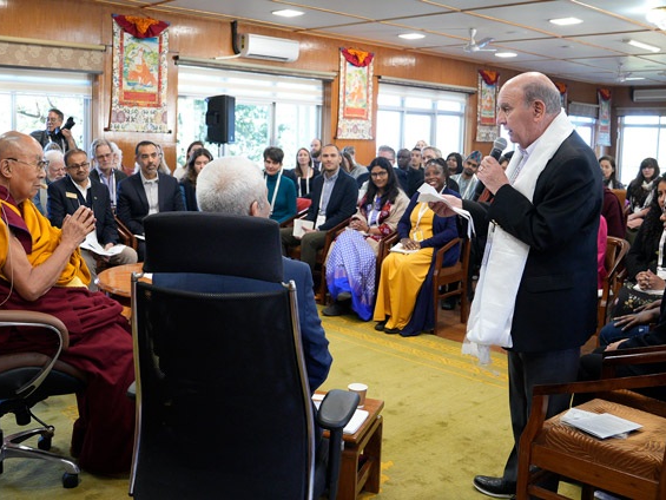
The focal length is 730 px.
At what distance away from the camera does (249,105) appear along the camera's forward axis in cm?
962

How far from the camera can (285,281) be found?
1922 mm

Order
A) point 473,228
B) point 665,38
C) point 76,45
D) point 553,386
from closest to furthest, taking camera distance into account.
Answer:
point 553,386
point 473,228
point 76,45
point 665,38

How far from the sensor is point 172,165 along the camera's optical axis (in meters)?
8.55

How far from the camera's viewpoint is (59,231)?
9.84ft

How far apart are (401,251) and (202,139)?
4313 mm

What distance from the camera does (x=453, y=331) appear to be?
5.55m

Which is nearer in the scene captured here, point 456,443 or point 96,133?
point 456,443

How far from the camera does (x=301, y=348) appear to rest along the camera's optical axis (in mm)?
1715

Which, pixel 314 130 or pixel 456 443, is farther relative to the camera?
pixel 314 130

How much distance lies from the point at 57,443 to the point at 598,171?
2561mm

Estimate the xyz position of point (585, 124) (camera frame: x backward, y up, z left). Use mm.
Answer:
(-15907, 2732, -5491)

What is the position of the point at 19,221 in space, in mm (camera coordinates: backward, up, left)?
(-2745, 108, 1172)

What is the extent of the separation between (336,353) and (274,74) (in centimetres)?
562

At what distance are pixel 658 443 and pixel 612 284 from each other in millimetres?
2956

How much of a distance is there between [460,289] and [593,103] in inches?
454

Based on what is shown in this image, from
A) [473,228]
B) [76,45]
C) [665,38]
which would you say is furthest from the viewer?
[665,38]

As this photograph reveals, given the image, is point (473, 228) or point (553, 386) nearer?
point (553, 386)

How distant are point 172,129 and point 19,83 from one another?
1.73 m

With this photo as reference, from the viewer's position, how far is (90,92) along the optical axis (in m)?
7.88

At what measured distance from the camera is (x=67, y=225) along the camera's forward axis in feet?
9.37

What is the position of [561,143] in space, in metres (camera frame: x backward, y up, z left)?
(-2.39, 0.35, -0.75)

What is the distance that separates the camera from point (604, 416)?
240cm
